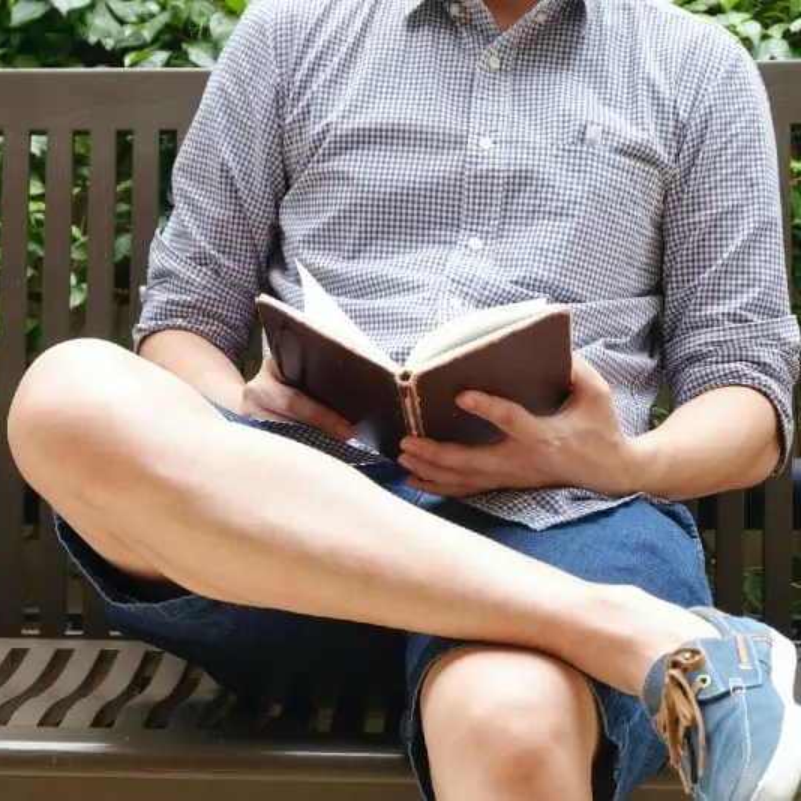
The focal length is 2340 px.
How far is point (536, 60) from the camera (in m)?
2.15
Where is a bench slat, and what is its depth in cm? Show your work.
Location: (48, 339)
Edge pixels: (48, 632), (62, 128)
Size in pixels = sqrt((62 - 48)**2 + (632 - 128)**2) = 504 px
Physical size ~ 49.0 cm
Distance from the camera = focal length * physical size / size in pixels = 2340 * 49.0 / 504 = 227.5 cm
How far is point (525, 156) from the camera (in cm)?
210.5
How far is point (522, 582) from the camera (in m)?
1.67
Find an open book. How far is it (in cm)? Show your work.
Location: (428, 369)
Edge pixels: (272, 354), (569, 372)
Size in pixels = sqrt((569 - 272)**2 + (372 - 354)**2) = 298 px
Physical size ~ 22.5 cm
Distance from the camera = focal length * physical size / size in pixels = 2340 * 22.5 / 298 = 176.7 cm
